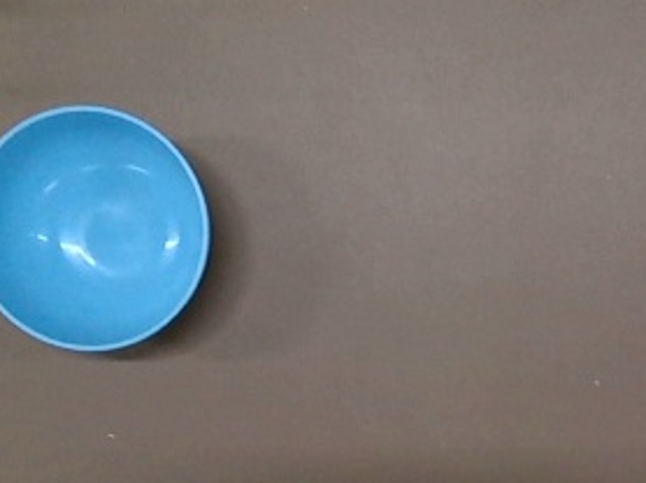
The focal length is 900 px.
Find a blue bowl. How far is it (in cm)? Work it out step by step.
Pixel: (87, 231)
Edge pixels: (87, 105), (87, 351)
Span in pixels = 351 − 105 = 246 px
Real span ≈ 13.8 cm
Depth = focal length × real span ÷ span in pixels = 900 × 13.8 ÷ 246 = 50.5 cm
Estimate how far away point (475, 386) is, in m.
0.56
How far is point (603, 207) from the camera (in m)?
0.55
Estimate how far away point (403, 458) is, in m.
0.56
